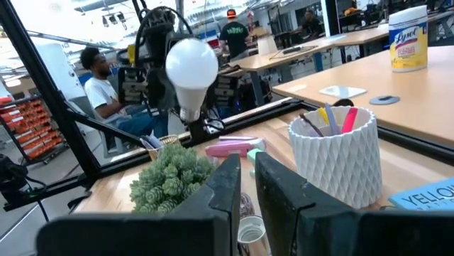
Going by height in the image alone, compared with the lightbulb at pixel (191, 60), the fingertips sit lower.
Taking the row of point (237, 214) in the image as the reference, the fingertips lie above it.
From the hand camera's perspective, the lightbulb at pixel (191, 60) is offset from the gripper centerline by 3.5cm up.
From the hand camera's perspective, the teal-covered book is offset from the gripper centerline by 11.4cm down.
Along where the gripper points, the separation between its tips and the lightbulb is 16.2cm.
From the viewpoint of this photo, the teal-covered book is 26.7cm away.
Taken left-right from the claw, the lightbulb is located 4.9cm left.
